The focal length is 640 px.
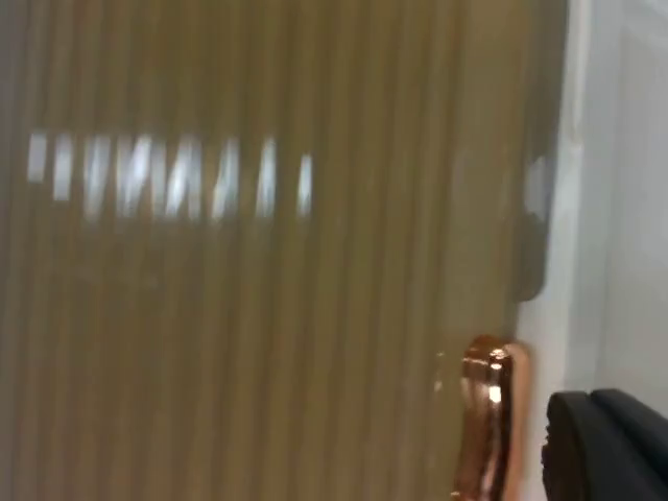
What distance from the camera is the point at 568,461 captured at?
0.382 feet

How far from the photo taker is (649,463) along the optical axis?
0.109m

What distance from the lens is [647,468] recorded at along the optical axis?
0.361 ft

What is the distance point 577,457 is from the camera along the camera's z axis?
0.117 m

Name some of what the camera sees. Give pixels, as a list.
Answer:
- copper latch [487, 419]
- ribbed lid [262, 293]

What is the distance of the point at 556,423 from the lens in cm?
13.0

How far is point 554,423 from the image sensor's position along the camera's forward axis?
13.1cm

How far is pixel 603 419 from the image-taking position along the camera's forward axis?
4.93 inches
